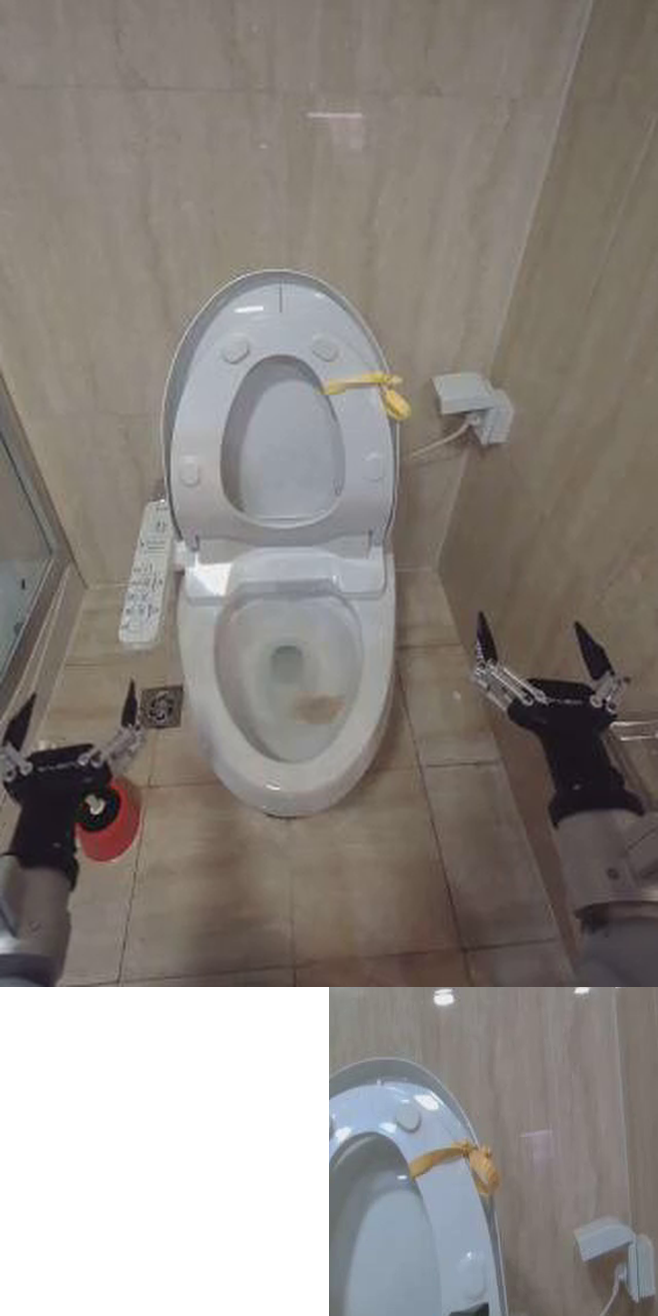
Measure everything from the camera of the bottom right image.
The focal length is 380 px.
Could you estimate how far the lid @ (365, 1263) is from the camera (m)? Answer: From the lens, the lid @ (365, 1263) is about 0.634 metres away.
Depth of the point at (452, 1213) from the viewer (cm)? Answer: The estimated depth of the point at (452, 1213) from the camera is 54.3 centimetres.
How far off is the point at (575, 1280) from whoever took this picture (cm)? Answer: The distance between the lens and the point at (575, 1280) is 82.2 centimetres.
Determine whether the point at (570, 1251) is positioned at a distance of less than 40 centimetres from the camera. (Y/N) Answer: N
